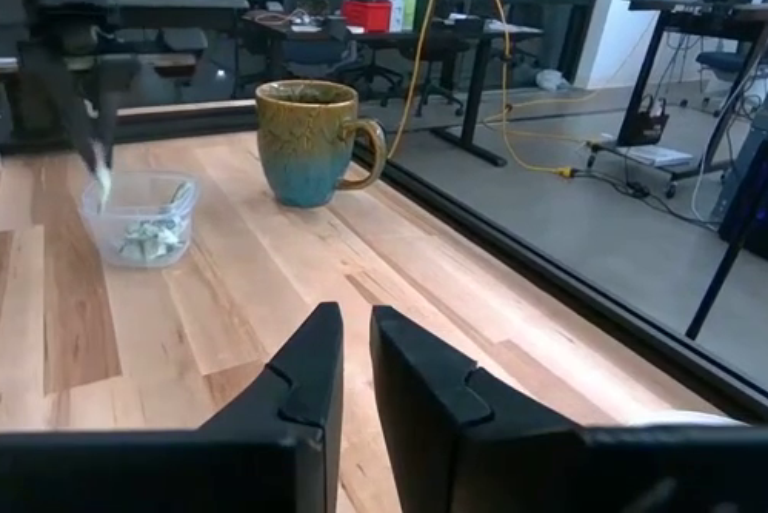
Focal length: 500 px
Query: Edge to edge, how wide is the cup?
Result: 12.2 cm
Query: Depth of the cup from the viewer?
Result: 46.1 cm
